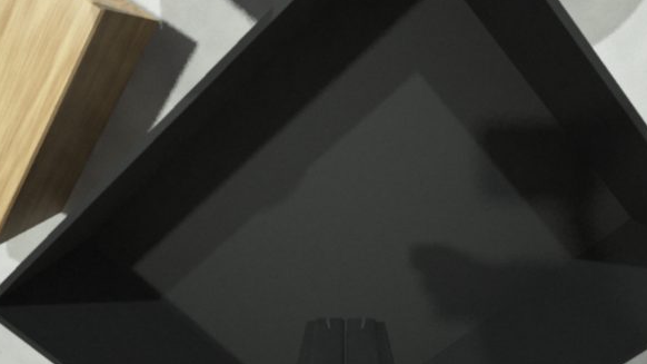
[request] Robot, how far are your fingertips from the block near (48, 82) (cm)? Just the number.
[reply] 15.9
